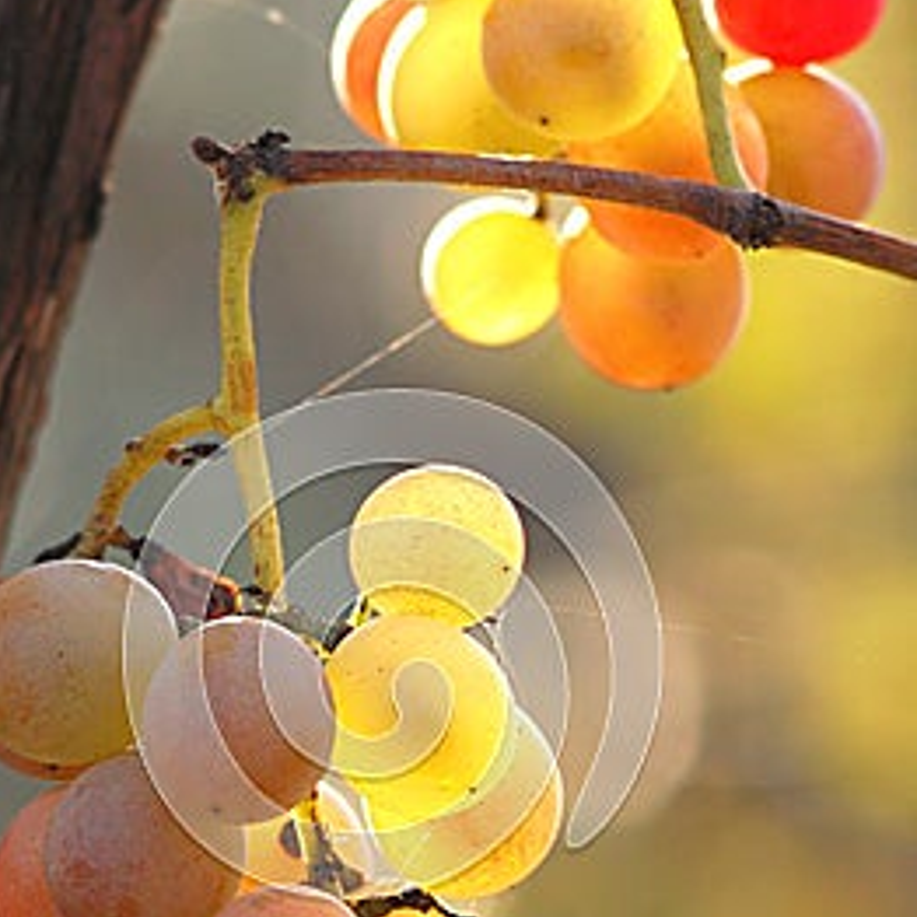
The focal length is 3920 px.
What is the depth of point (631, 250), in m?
0.394
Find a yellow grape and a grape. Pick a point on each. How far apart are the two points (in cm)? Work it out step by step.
Yellow grape: at (64, 659), depth ~ 32.5 cm
Grape: at (236, 726), depth ~ 31.3 cm
Offset in the image plane ~ 1.6 cm
Depth offset = 32.5 - 31.3 = 1.2 cm
Distance = sqrt(offset in the image plane**2 + depth offset**2) = sqrt(1.6**2 + 1.2**2) = 2.0 cm
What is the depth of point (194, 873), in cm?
32.2
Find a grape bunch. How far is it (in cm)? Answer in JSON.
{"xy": [292, 887], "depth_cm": 32.3}
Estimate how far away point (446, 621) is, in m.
0.335
